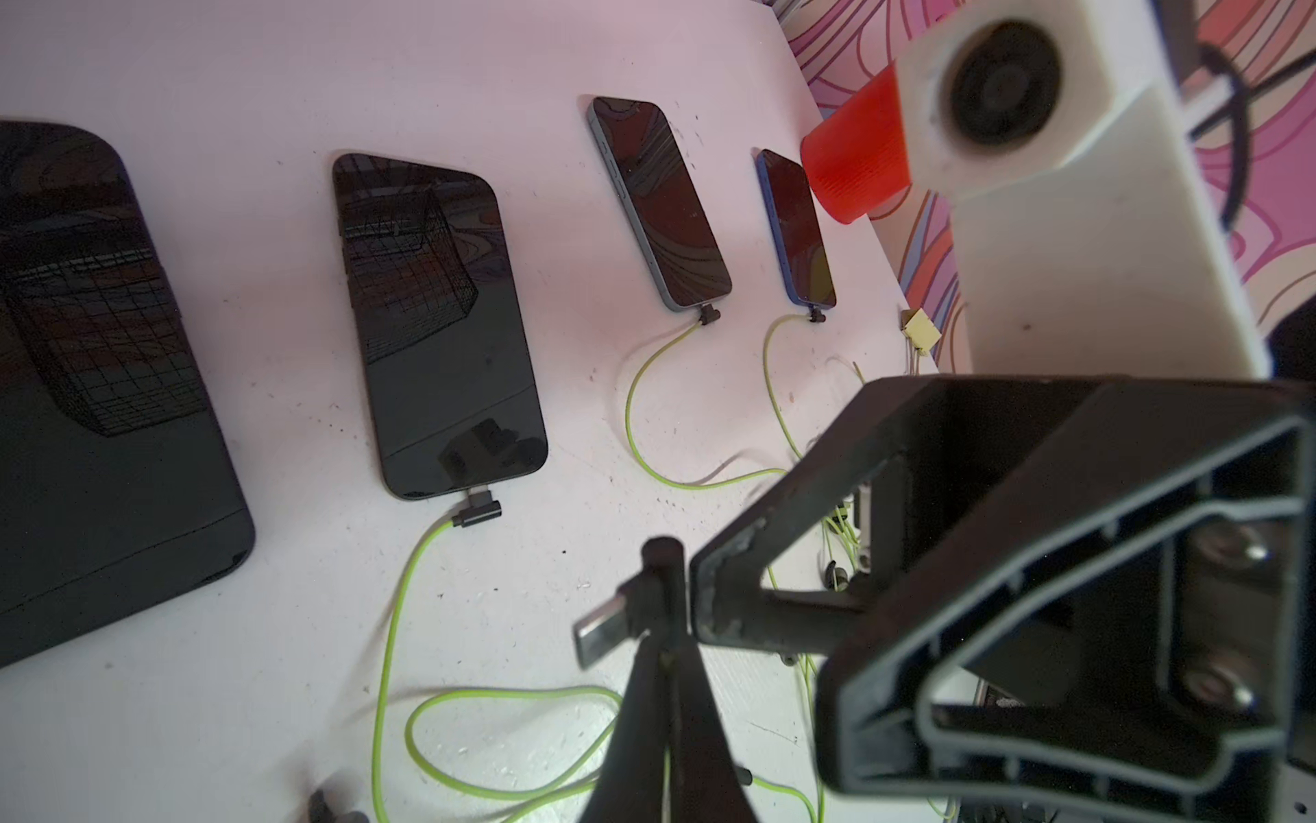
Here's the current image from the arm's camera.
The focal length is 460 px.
Prompt: In the real world, how wide is the black smartphone at pixel 445,352 in meters?
Response: About 0.072 metres.

Prompt: how big is the black smartphone at pixel 445,352 lengthwise
Measure in meters.
Response: About 0.149 metres.

Prompt: Which one is deeper in the image, the black smartphone at pixel 445,352 or the phone at pixel 628,124?
Response: The phone.

Prompt: Estimate the physical length of the phone at pixel 628,124 from the picture. Measure in meters.
Response: About 0.150 metres.

